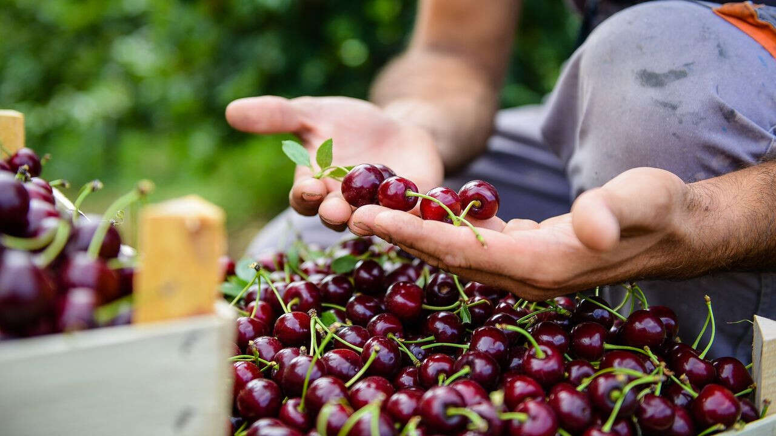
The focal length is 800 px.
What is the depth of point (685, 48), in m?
0.566
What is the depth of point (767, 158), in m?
0.540
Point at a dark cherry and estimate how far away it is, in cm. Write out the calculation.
Position in the image: (570, 406)
Endpoints: (554, 386), (586, 427)
Size in the image = √((586 − 554)² + (427 − 386)²) = 52 px
True size ≈ 2.6 cm
Distance from the camera = focal length × true size / size in the image = 800 × 2.6 / 52 = 40.0 cm
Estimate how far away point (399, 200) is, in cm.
48.7
